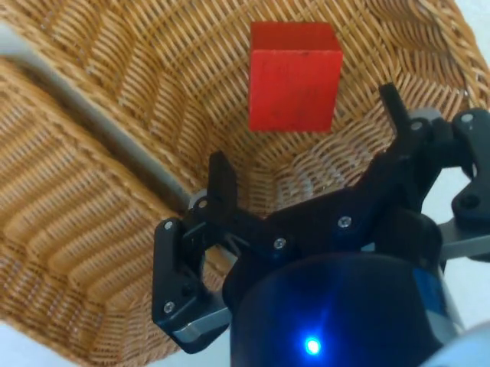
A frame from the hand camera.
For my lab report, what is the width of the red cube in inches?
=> The red cube measures 2.0 in across.
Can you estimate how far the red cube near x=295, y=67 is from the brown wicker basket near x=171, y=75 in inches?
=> The distance of the brown wicker basket near x=171, y=75 from the red cube near x=295, y=67 is about 4.0 in.
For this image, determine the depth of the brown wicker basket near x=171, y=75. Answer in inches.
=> The depth at the brown wicker basket near x=171, y=75 is 12.7 in.
